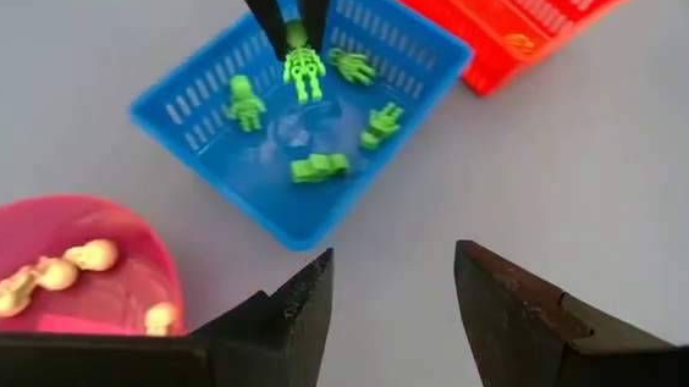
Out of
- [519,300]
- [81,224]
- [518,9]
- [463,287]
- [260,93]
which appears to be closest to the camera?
[519,300]

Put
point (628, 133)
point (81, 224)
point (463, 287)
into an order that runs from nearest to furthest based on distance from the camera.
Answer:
point (463, 287)
point (81, 224)
point (628, 133)

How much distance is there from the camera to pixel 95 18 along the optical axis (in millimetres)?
279

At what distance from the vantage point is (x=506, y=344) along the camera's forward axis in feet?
0.246

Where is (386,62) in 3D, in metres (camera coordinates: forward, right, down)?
(0.260, 0.028, -0.086)

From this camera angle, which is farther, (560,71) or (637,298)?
(560,71)

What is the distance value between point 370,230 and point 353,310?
4.8 centimetres

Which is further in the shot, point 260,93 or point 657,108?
point 657,108

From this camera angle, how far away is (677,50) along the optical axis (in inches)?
12.57

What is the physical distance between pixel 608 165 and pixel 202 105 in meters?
0.268

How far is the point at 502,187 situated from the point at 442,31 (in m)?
0.105

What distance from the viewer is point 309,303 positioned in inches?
2.97

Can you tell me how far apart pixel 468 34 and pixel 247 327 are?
0.237 meters

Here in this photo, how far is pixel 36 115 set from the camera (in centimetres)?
24.5

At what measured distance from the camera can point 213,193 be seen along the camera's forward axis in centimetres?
23.6

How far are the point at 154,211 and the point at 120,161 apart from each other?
0.040 meters

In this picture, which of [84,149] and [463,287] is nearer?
[463,287]

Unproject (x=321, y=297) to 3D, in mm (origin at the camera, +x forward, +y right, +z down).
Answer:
(86, -5, 23)

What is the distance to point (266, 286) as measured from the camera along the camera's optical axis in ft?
0.713

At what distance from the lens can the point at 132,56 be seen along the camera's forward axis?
0.269 m

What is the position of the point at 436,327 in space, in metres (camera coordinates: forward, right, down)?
(0.217, 0.051, 0.074)

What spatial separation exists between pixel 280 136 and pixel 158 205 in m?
0.083

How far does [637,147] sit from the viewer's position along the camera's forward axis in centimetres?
27.7
